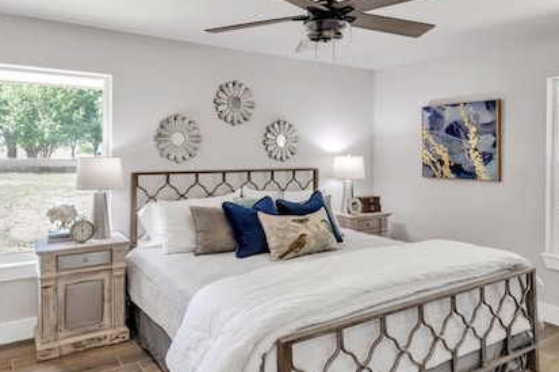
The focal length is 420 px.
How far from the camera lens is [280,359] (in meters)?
1.70

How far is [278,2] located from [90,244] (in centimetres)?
214

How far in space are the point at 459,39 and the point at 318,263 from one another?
2.54m

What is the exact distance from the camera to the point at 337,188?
4972 millimetres

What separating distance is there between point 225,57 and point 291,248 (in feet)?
6.71

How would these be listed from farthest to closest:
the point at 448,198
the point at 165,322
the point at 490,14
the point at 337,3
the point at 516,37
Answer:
the point at 448,198
the point at 516,37
the point at 490,14
the point at 165,322
the point at 337,3

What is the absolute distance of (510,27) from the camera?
340cm

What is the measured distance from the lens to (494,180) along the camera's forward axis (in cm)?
404

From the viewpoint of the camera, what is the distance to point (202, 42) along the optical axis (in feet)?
12.3

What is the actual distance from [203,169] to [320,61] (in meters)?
1.86

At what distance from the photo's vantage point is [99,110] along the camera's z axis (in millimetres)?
3426

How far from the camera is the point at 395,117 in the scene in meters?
4.95

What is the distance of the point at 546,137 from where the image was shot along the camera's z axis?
3.68 meters

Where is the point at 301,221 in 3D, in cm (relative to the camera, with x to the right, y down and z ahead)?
(15, 25, 315)

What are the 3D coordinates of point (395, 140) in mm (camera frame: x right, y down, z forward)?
(1341, -547, 4961)

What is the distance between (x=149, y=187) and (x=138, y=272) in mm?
831

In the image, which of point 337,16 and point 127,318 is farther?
point 127,318

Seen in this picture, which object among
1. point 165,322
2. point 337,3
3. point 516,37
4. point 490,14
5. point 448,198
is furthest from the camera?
point 448,198

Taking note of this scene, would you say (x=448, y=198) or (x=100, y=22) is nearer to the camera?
(x=100, y=22)

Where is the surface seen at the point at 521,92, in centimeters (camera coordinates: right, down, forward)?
(213, -83, 380)

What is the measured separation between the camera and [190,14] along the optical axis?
9.67ft

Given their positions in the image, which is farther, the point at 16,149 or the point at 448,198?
the point at 448,198

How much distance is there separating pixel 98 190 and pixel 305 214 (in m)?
1.58
